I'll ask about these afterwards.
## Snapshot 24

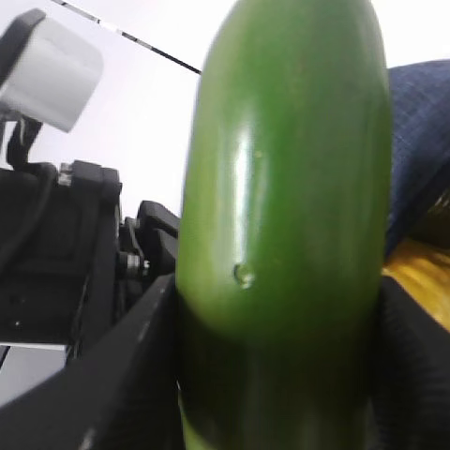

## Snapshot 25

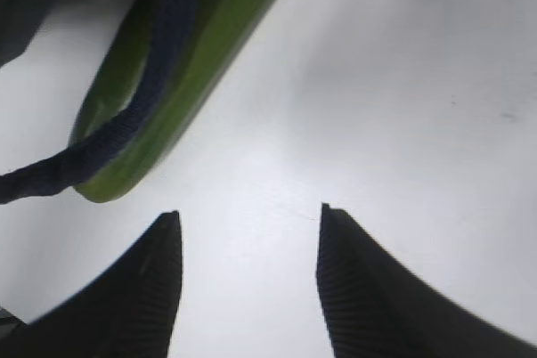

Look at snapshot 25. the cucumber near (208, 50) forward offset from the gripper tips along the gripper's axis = 0.079m
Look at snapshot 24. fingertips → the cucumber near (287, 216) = 0.044m
